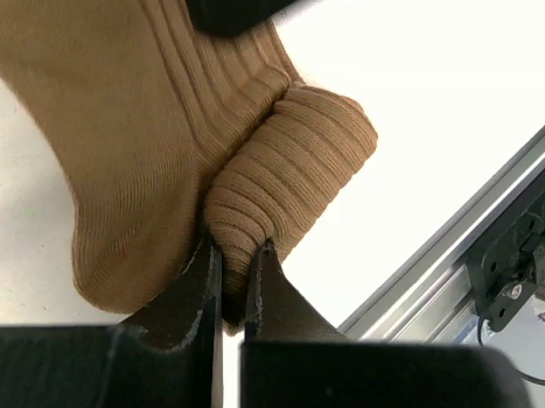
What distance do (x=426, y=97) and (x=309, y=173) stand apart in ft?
0.322

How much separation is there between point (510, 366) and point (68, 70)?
116mm

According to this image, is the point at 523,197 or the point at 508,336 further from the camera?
the point at 508,336

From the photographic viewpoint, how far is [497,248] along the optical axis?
0.260 m

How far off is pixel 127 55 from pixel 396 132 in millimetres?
125

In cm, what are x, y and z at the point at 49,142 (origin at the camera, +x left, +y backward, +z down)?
(5.8, -11.6, -1.6)

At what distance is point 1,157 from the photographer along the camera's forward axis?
120 millimetres

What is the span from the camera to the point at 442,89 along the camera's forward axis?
21.5cm

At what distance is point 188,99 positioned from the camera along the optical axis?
0.135 meters

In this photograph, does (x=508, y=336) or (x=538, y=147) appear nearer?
(x=538, y=147)

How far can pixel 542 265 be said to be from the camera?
29.0 centimetres

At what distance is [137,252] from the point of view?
0.132 meters

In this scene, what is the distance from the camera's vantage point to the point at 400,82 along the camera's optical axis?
198 mm

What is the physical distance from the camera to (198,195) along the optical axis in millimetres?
142

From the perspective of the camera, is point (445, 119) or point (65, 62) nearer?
point (65, 62)

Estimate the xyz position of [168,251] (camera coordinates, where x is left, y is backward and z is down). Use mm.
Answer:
(31, -136, 14)

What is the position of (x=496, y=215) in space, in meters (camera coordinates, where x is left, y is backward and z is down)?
(-0.130, -0.267, 0.006)

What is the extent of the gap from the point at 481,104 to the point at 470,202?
0.053 meters

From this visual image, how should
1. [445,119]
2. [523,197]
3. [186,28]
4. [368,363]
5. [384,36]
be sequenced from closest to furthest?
1. [368,363]
2. [186,28]
3. [384,36]
4. [445,119]
5. [523,197]

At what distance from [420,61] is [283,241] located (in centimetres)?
11.3

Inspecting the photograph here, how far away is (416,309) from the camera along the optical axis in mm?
246

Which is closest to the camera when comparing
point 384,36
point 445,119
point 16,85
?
point 16,85

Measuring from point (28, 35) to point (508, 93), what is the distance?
23.3 centimetres
